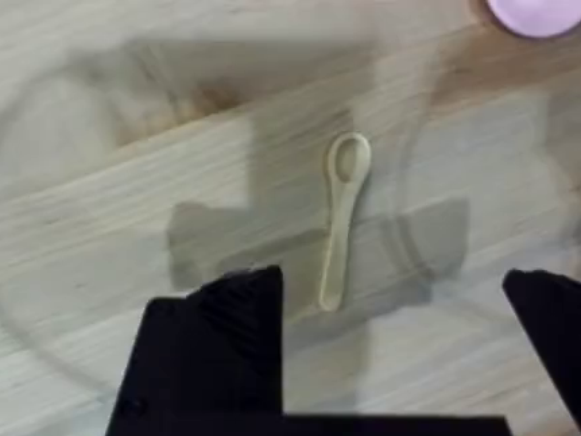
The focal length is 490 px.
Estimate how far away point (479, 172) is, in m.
0.311
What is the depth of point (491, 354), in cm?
34.6
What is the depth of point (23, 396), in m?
0.300
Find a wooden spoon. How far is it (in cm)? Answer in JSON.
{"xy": [341, 218], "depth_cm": 30.3}
